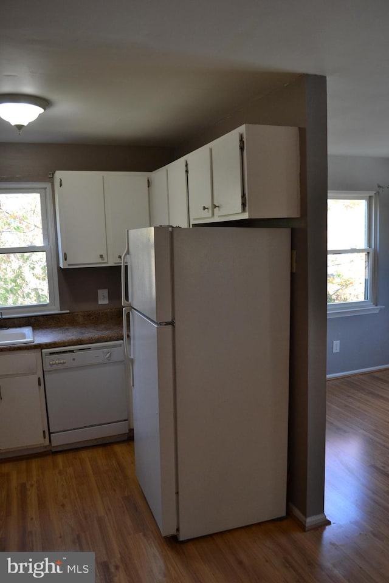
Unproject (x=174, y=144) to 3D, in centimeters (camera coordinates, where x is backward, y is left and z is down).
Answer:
(-401, 17, -128)

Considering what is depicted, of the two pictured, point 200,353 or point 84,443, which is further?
point 84,443

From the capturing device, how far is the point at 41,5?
1.56 metres

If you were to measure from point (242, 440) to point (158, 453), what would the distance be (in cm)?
45

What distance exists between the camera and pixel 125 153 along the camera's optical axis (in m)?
3.99

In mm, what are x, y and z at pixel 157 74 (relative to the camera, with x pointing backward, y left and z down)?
(-2277, 182, -1074)

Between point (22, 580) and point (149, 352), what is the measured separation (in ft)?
3.89

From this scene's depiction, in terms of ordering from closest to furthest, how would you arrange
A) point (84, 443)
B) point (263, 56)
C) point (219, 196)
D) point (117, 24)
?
point (117, 24) < point (263, 56) < point (219, 196) < point (84, 443)

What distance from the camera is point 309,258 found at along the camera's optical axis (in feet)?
7.81

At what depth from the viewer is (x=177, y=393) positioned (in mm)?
2330

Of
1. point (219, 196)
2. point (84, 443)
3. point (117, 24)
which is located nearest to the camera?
point (117, 24)

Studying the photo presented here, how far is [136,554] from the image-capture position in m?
2.32

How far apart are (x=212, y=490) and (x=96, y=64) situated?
2.19 meters

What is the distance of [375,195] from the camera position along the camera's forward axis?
5.02 meters

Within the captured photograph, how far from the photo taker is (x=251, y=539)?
7.94 feet

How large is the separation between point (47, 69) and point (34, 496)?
244 cm

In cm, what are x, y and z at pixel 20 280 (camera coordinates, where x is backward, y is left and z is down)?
(-384, 145, -9)

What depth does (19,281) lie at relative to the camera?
384cm

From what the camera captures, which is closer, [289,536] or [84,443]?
[289,536]

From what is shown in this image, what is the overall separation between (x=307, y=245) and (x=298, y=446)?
3.64 feet

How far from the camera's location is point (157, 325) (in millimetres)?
2275

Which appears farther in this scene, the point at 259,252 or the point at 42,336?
the point at 42,336

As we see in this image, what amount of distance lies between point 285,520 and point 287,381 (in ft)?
2.58
